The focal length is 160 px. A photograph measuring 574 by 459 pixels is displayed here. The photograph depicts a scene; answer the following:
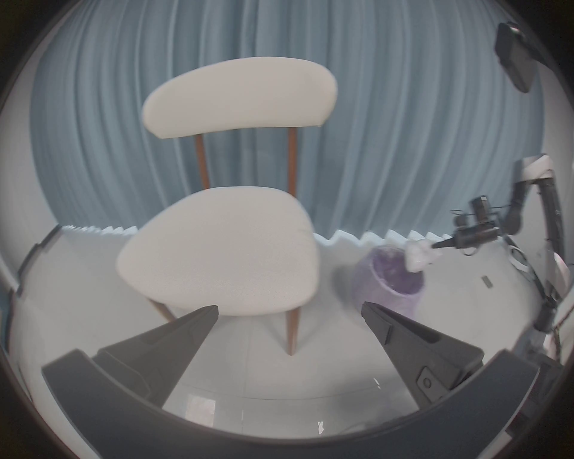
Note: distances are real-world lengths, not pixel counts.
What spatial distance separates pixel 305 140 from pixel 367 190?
40.6cm

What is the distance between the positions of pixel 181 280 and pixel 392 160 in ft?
3.065

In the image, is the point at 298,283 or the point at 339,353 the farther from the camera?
the point at 339,353

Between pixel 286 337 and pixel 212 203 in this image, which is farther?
pixel 286 337

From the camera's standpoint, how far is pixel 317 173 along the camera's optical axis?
715mm

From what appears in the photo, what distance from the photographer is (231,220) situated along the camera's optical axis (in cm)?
31.9

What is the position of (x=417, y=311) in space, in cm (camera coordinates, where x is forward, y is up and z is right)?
(53.0, -37.7, 60.0)

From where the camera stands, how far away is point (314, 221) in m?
0.901

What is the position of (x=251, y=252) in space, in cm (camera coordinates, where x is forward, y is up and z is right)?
(24.9, -3.7, -5.7)

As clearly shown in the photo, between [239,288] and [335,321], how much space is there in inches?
20.54

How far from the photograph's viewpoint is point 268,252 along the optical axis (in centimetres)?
25.1

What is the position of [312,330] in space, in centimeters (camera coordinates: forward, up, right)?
(52.8, -38.3, 9.7)

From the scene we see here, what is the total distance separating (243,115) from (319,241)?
0.755 meters

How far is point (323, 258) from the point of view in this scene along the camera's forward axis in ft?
2.693

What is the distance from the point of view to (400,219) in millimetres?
874

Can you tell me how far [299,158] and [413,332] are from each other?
63.3cm

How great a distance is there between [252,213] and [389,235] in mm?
984

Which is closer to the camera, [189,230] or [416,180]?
[189,230]

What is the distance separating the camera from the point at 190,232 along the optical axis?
27.6cm

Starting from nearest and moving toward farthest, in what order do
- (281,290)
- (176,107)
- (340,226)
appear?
(281,290)
(176,107)
(340,226)

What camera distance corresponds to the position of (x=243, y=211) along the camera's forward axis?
0.350 metres

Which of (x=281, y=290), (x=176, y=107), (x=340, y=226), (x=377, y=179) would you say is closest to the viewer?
(x=281, y=290)

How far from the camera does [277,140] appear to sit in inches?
22.21
